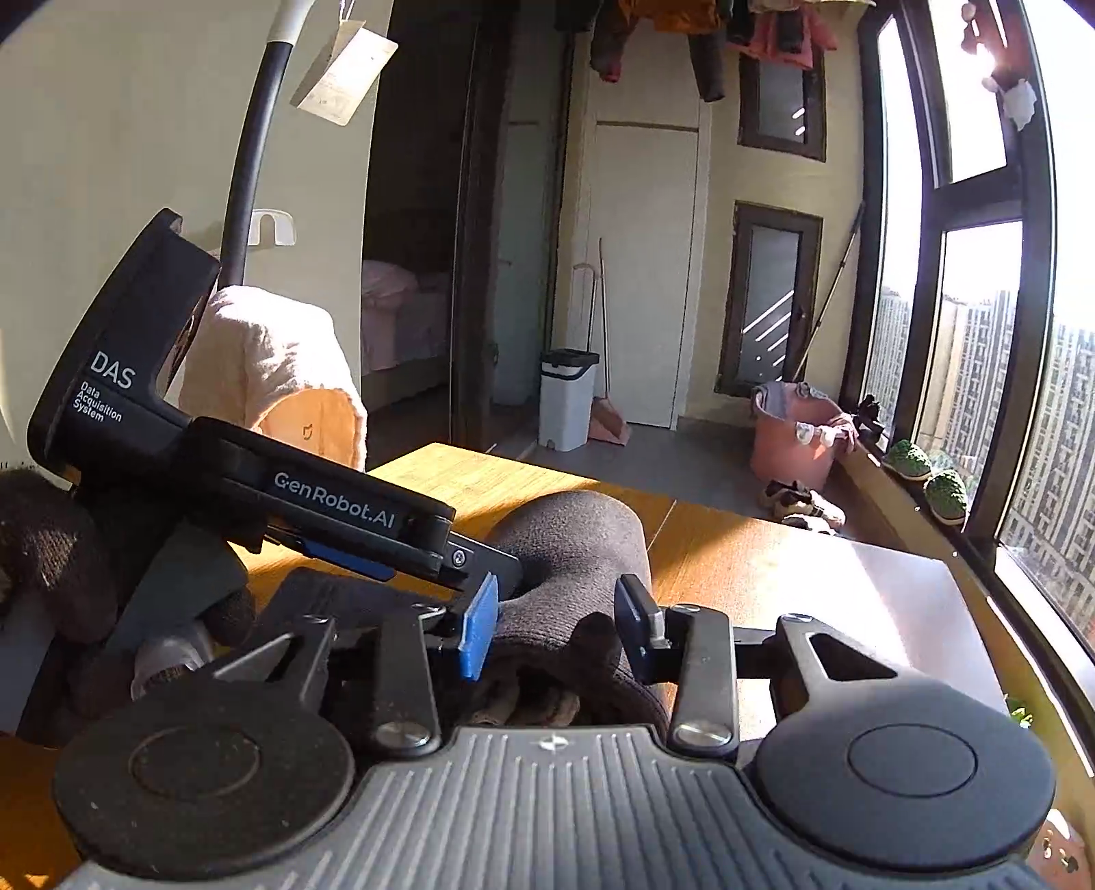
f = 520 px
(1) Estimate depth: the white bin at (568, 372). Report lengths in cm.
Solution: 203.6 cm
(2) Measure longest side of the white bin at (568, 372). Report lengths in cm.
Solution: 43.0 cm
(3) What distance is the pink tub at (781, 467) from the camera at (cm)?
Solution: 189.0 cm
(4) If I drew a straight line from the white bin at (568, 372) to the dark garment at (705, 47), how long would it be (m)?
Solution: 1.515 m
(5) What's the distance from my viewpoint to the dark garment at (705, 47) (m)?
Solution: 1.476 m
